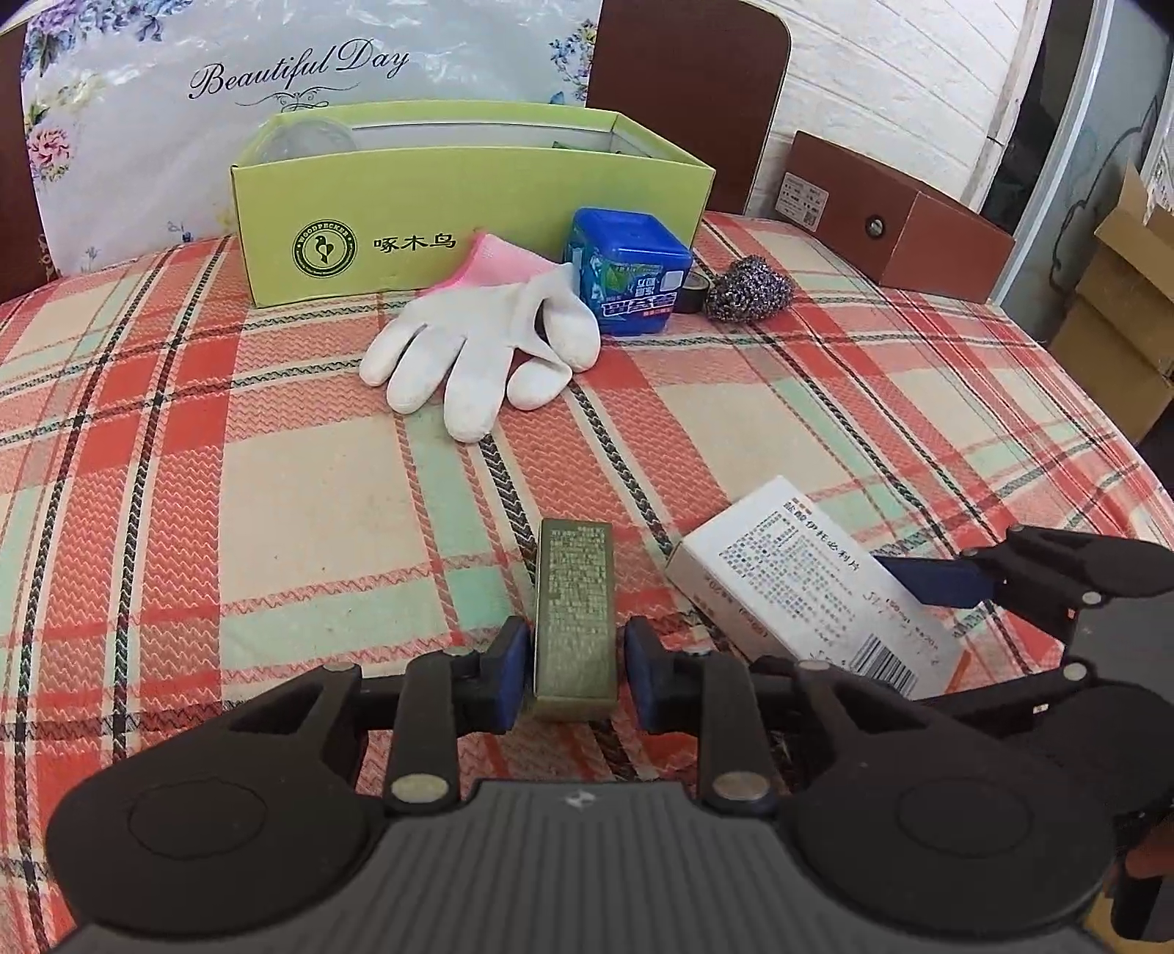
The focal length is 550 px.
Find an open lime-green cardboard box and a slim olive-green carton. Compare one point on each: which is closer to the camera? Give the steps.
Open lime-green cardboard box: at (469, 213), depth ≈ 26.6 cm
Slim olive-green carton: at (577, 587), depth ≈ 15.1 cm
Comparison: 15.1 < 26.6
Closer to the camera: slim olive-green carton
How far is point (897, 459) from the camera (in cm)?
27.6
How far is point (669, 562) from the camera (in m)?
0.199
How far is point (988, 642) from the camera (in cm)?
19.5
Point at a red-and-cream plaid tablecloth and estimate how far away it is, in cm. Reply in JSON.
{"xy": [219, 478], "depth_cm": 18.6}
